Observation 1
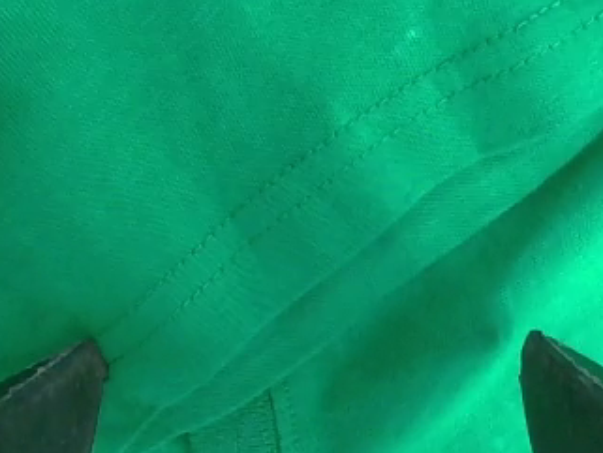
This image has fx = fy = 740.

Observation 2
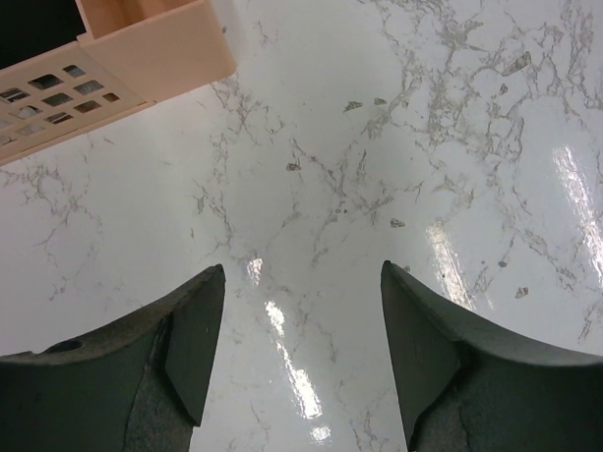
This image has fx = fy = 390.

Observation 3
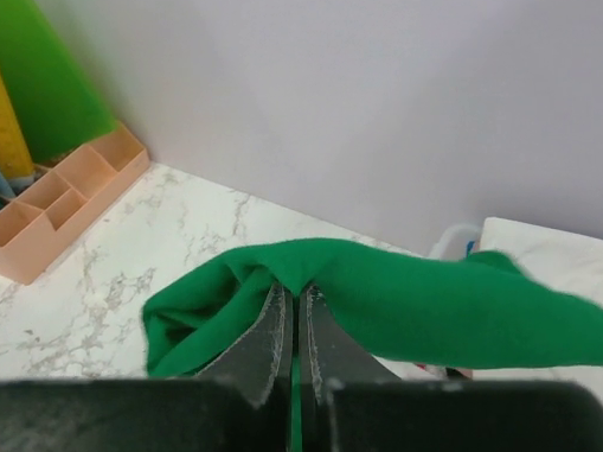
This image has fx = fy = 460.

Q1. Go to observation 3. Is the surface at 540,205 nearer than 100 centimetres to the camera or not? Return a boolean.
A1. True

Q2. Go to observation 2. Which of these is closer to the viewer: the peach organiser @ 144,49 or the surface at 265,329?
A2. The peach organiser @ 144,49

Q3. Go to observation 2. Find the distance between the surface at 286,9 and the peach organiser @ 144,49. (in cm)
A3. 12.0 centimetres

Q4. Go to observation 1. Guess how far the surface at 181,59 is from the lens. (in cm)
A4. 13.1 centimetres

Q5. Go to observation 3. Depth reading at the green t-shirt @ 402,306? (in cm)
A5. 18.0 centimetres

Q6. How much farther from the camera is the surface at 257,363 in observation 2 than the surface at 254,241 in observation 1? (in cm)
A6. 13.5 centimetres

